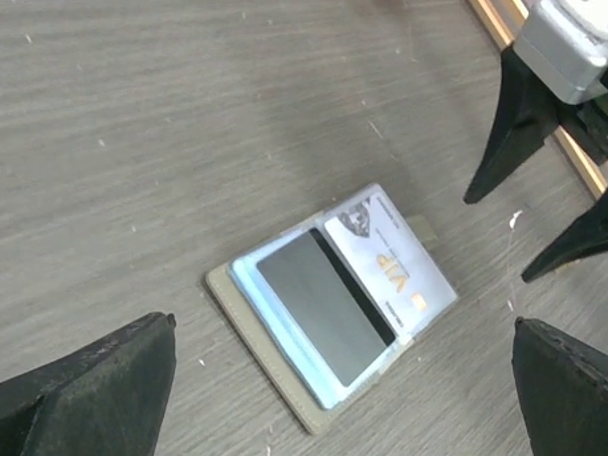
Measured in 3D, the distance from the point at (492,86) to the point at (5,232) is 457 millimeters.
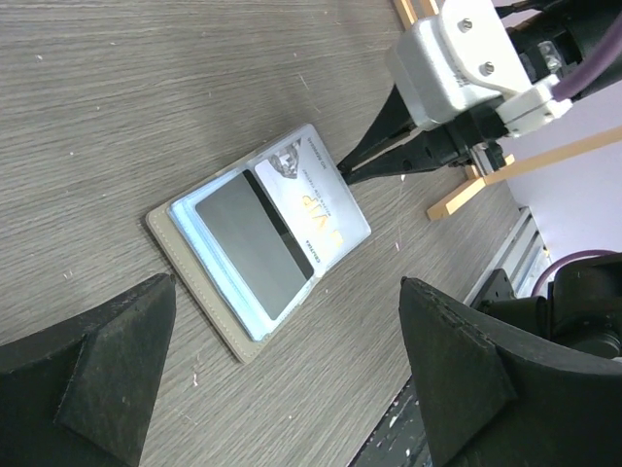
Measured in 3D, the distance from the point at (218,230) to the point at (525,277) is 508 millimeters.
